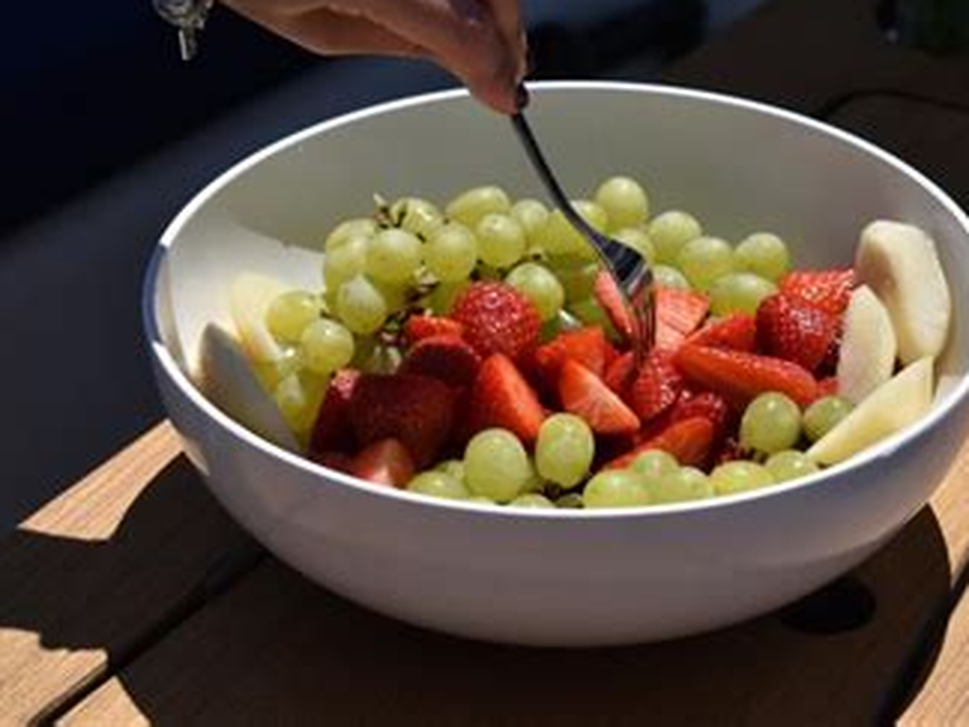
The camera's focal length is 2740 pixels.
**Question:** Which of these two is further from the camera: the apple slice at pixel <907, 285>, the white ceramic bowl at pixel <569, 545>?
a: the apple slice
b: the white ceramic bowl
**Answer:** a

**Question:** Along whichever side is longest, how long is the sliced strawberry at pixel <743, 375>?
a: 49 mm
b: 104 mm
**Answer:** a

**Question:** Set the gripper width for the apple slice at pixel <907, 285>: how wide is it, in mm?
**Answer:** 25 mm

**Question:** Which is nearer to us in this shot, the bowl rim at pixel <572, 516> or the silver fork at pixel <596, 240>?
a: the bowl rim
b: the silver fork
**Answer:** a

